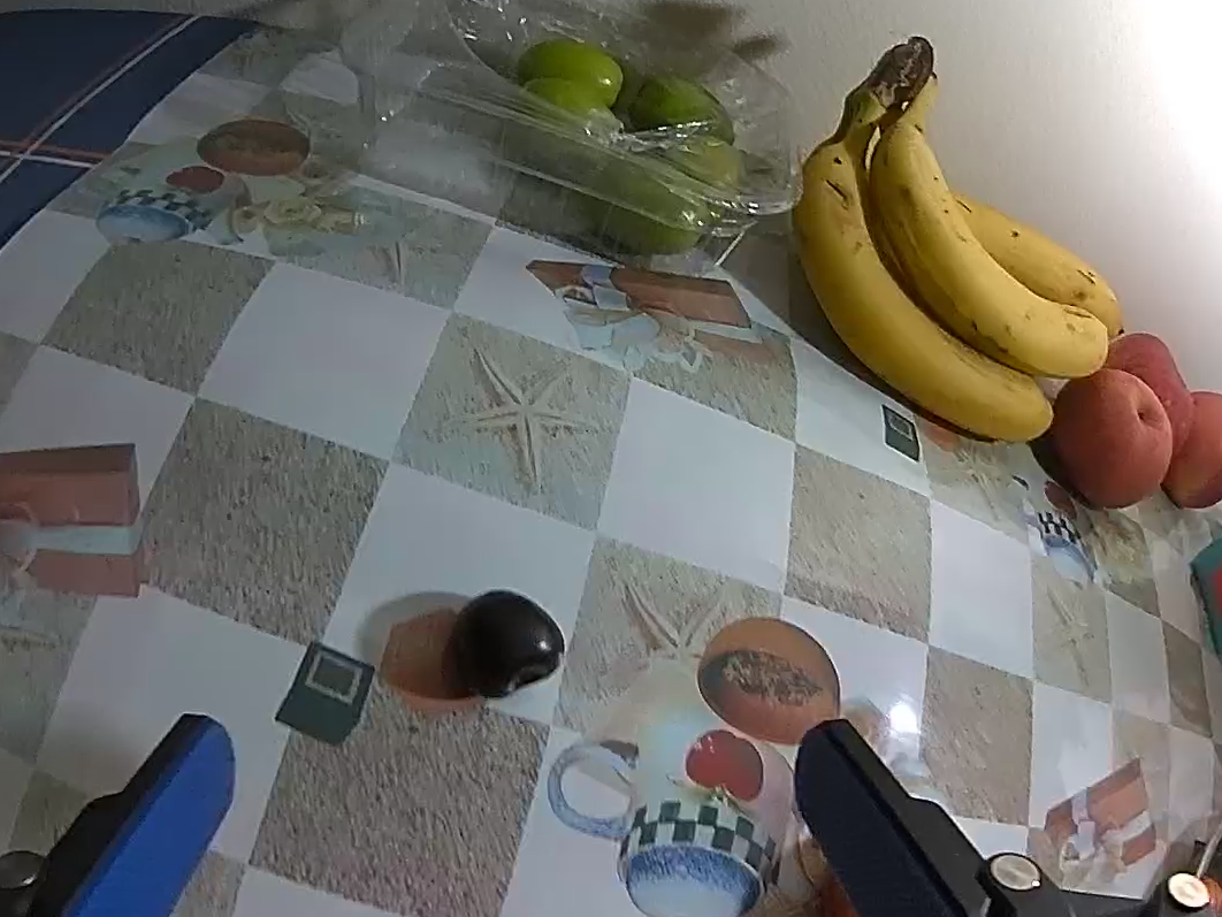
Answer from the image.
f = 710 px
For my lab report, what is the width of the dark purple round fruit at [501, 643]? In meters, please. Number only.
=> 0.029
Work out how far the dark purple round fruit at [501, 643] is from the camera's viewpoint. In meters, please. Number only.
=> 0.176
